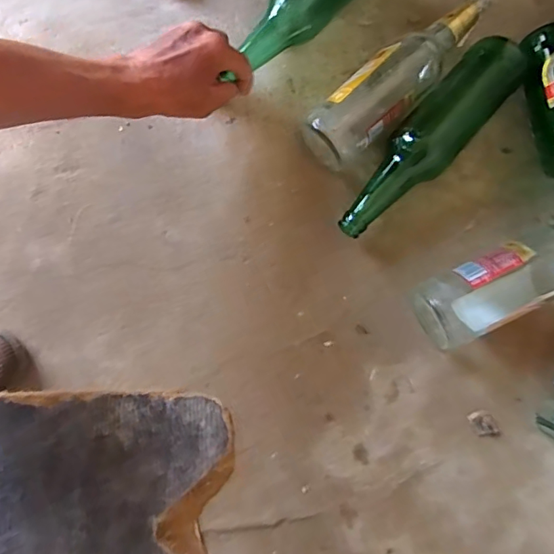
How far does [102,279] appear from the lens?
0.520m

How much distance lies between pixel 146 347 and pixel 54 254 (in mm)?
144

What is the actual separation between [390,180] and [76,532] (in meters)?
0.413

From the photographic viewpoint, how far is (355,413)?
53.7cm

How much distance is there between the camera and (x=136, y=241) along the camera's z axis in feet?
1.730

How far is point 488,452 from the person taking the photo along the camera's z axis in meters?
0.550

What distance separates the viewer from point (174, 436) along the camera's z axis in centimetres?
30.1

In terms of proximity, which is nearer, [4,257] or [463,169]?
[4,257]

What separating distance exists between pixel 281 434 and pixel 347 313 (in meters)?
0.144

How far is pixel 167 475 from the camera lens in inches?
11.76

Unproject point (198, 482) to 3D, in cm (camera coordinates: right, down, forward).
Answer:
(-4.8, 12.1, 30.1)

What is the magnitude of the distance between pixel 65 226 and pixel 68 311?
0.093 metres

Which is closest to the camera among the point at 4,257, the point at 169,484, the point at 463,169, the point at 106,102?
the point at 169,484

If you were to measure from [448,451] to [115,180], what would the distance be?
0.459 m

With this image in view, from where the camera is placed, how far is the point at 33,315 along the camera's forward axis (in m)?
0.510

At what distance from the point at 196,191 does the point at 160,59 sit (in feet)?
0.525

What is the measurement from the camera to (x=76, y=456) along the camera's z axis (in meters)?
0.294

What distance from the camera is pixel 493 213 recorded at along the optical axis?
572 mm

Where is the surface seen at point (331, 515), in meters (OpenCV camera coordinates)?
(0.052, 0.238, 0.527)

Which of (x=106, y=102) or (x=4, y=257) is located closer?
(x=106, y=102)

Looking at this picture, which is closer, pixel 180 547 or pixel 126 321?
pixel 180 547

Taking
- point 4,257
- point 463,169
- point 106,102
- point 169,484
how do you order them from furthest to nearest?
point 463,169 → point 4,257 → point 106,102 → point 169,484

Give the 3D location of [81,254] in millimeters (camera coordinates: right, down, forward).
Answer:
(-215, -25, 519)
